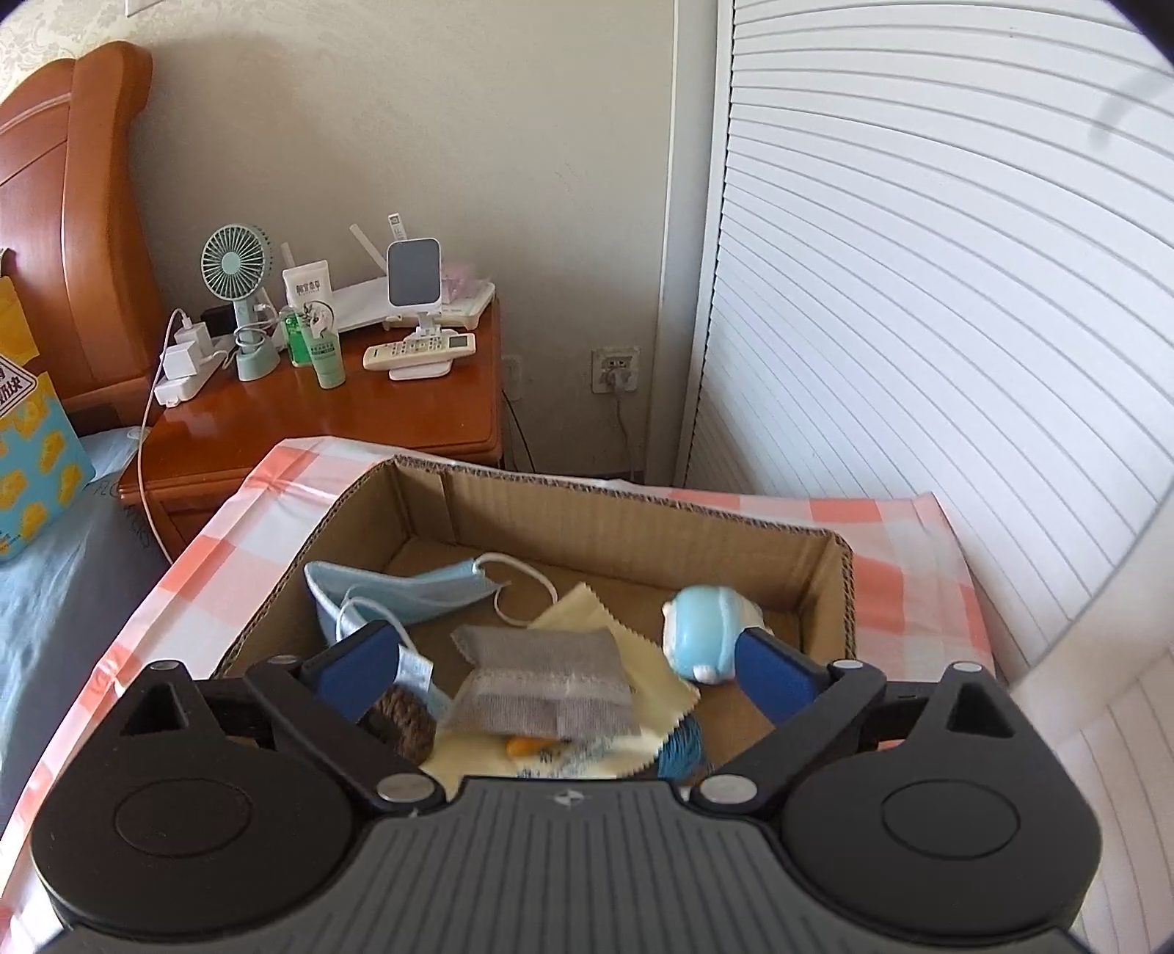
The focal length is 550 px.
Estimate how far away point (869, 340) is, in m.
0.433
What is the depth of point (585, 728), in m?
0.224
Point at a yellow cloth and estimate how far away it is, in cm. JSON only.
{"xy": [645, 654], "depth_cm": 26.8}
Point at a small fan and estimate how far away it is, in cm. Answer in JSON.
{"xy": [238, 293], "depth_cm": 58.2}
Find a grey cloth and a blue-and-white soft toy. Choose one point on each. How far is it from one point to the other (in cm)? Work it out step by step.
Grey cloth: at (544, 683), depth ≈ 23.6 cm
Blue-and-white soft toy: at (704, 632), depth ≈ 23.3 cm
Difference across the image ≈ 7.5 cm
Depth difference = 23.6 - 23.3 = 0.3 cm
Straight-line distance = sqrt(difference across the image^2 + depth difference^2) = sqrt(7.5^2 + 0.3^2) = 7.5 cm
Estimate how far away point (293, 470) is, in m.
0.407
